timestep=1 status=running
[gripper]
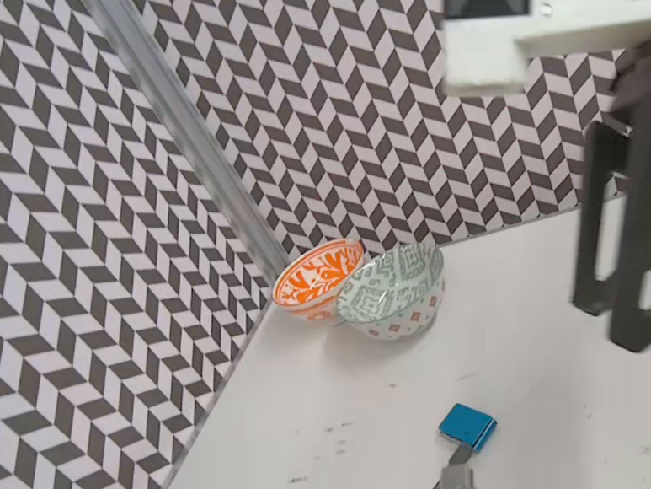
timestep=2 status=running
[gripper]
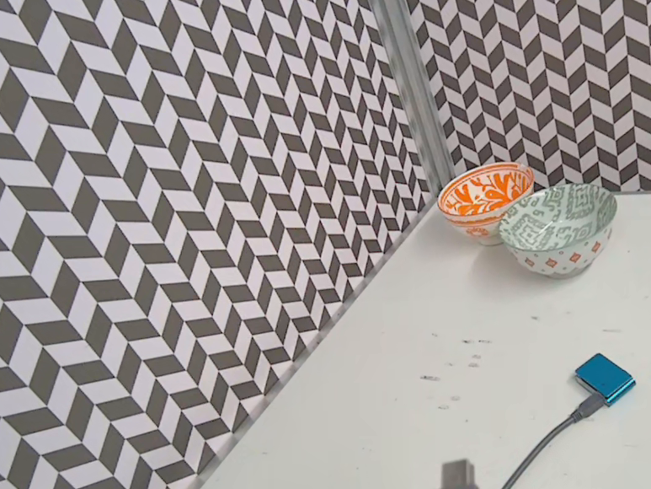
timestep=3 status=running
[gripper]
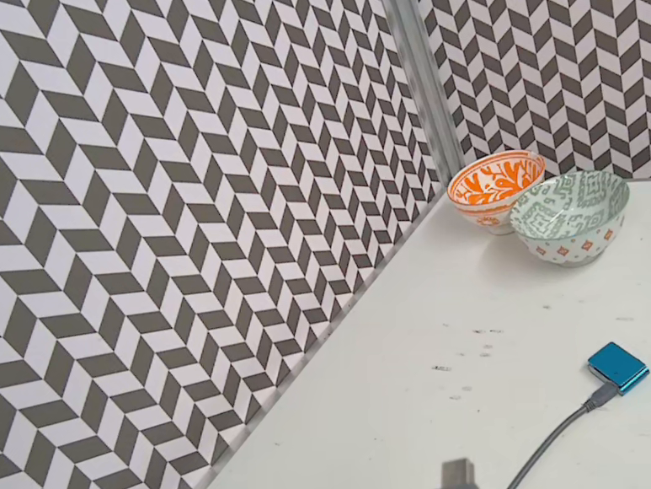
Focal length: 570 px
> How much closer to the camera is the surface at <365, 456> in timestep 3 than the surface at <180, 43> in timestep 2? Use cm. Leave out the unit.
9.7
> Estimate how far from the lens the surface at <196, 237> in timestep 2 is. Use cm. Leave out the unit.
55.7
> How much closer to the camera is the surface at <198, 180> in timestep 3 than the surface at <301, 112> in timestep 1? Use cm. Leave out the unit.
19.3
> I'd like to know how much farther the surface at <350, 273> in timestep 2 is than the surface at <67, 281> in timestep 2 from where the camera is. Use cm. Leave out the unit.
22.5
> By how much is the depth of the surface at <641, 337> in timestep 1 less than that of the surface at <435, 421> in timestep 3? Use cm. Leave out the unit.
26.4
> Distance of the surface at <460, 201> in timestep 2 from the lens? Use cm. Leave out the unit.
66.7
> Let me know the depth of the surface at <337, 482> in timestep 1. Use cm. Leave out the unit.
45.3
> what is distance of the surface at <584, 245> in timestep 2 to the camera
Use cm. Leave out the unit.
48.6
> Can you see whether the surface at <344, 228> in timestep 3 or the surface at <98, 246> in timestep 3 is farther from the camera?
surface at <344, 228> in timestep 3
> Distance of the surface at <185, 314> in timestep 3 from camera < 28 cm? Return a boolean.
false
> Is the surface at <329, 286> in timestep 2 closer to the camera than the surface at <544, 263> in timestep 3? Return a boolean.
false
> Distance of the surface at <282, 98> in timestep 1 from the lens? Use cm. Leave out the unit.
74.4
